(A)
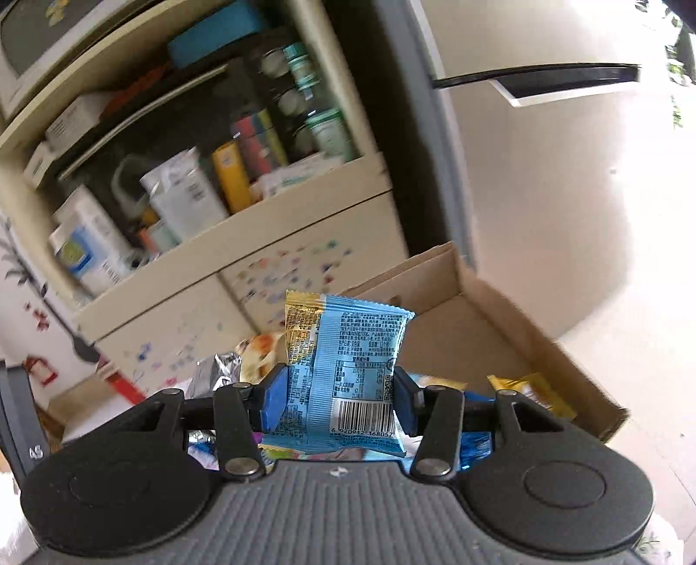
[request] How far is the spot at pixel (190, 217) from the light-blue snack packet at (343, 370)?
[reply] Somewhere around 34.5 centimetres.
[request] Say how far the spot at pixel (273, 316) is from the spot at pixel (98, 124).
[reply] Roughly 41.7 centimetres.
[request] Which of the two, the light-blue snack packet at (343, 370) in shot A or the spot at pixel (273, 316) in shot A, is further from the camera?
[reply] The spot at pixel (273, 316) in shot A, I'd say.
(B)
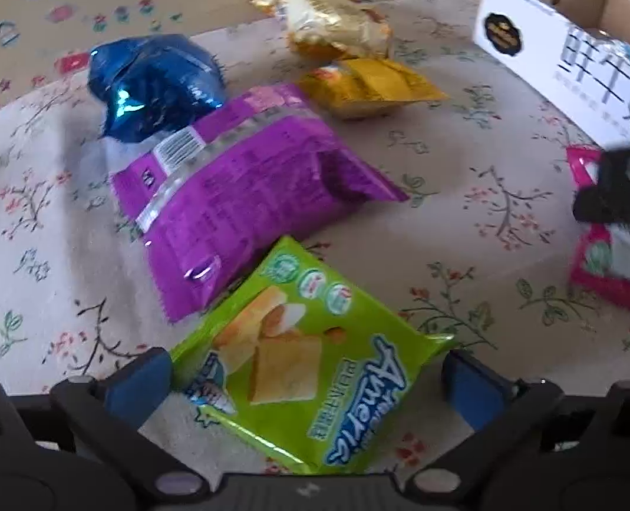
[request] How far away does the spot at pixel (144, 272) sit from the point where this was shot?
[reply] Maybe 17.7 centimetres.
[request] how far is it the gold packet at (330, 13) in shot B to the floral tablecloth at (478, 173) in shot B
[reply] Approximately 13.7 centimetres.
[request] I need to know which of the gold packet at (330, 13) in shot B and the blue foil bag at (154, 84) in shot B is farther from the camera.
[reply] I think the gold packet.
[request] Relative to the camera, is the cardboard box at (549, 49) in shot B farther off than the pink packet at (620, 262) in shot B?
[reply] yes
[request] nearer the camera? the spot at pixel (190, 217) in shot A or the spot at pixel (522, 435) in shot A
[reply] The spot at pixel (522, 435) in shot A is the nearer one.
